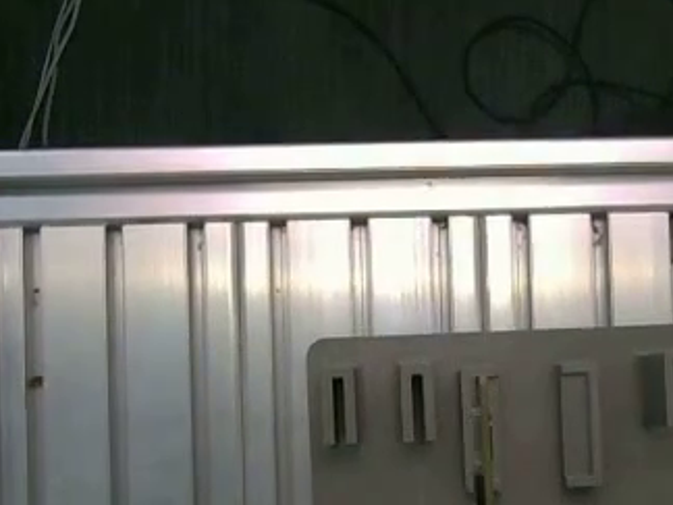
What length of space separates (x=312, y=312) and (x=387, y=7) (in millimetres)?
984

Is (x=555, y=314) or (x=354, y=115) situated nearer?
(x=555, y=314)

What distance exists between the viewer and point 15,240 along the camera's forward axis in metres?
0.426

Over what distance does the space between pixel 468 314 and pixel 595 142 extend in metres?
0.107

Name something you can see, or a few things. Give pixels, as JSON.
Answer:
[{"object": "ram", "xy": [485, 470]}]

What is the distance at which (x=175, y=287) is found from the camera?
0.416 m

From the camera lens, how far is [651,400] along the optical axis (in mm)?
363

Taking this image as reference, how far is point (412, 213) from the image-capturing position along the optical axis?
41.2cm

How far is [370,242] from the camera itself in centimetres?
41.2

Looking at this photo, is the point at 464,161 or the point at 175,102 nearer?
the point at 464,161

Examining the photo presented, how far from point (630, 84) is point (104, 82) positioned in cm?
79.8

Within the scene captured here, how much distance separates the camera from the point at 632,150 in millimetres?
403

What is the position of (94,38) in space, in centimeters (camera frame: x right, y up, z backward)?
(-35.9, 31.8, -134.4)

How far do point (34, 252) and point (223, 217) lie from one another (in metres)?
0.096

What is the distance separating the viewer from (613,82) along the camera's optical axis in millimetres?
1253

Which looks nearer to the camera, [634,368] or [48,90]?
[634,368]

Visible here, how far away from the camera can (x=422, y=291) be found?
0.405 metres

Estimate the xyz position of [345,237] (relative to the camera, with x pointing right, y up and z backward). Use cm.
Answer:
(0.6, 0.7, -41.3)
